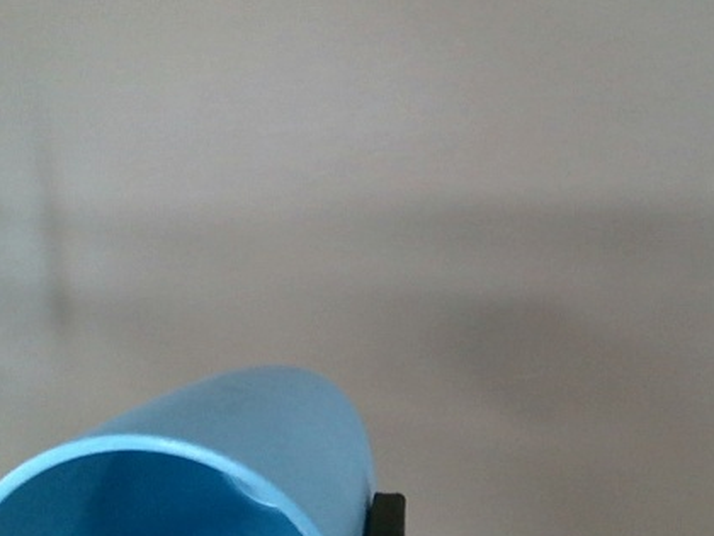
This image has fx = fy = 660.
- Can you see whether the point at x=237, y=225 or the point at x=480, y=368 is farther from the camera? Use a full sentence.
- Between the point at x=480, y=368 and the point at x=237, y=225, the one that lies farther from the camera is the point at x=237, y=225.
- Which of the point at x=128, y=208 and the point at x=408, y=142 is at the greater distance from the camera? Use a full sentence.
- Seen from the camera, of the point at x=128, y=208 and the point at x=408, y=142 the further one is the point at x=128, y=208.
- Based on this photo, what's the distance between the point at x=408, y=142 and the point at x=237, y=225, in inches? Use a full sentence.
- The actual distance between the point at x=408, y=142 and the point at x=237, y=225 is close to 7.4 inches.
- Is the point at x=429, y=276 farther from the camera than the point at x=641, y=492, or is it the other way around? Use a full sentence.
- Looking at the point at x=429, y=276 and the point at x=641, y=492, the one further back is the point at x=429, y=276.
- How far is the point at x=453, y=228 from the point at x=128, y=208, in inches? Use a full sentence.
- The distance from the point at x=453, y=228 to the point at x=128, y=208 is 14.0 inches.
